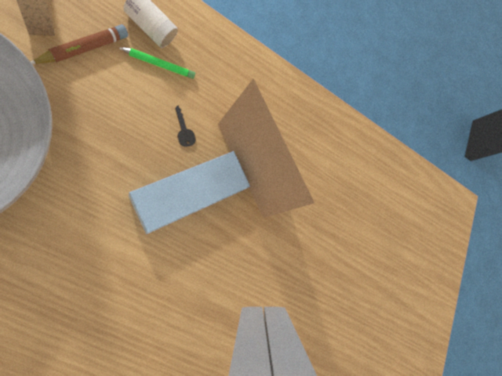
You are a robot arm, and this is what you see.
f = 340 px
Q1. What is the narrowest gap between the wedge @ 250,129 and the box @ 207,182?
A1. ~0.6 cm

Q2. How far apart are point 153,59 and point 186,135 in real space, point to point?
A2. ~10.5 cm

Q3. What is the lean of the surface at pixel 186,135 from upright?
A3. ~90 deg

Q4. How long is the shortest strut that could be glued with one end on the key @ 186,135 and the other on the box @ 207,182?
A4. ~3.0 cm

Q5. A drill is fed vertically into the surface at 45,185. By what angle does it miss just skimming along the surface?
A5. ~90 deg

